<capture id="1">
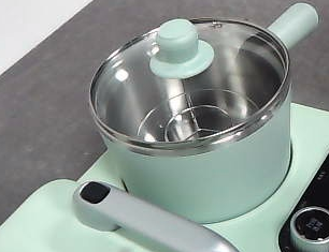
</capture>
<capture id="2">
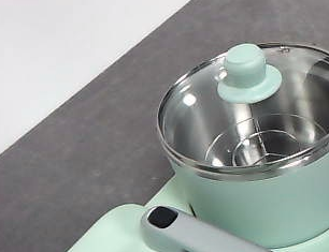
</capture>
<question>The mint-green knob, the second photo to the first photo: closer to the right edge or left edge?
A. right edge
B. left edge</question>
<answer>B</answer>
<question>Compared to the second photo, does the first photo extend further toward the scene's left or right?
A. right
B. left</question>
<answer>A</answer>
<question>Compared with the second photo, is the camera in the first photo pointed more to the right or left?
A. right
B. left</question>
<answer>A</answer>
